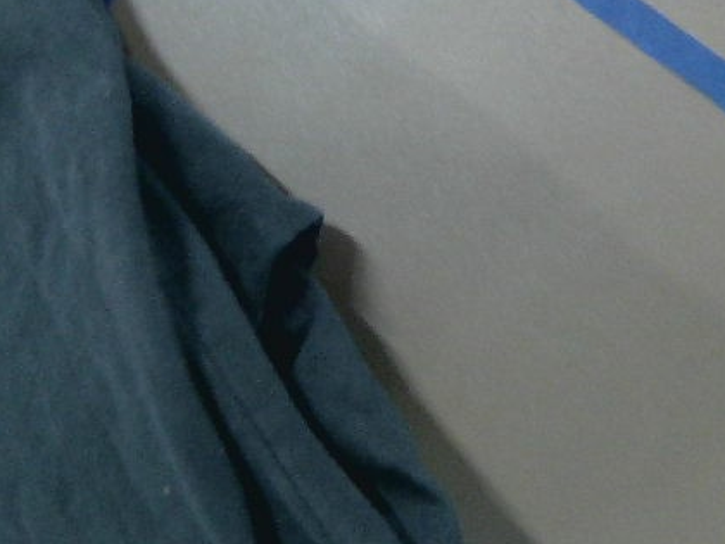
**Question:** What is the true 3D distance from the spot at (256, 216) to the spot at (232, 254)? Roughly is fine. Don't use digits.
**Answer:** Twelve millimetres.

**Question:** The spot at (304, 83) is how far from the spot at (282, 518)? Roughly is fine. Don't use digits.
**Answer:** One hundred fifteen millimetres.

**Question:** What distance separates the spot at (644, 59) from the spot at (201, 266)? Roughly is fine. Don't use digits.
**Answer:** One hundred twenty-seven millimetres.

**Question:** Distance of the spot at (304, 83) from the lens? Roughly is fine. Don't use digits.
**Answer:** Two hundred twenty-two millimetres.

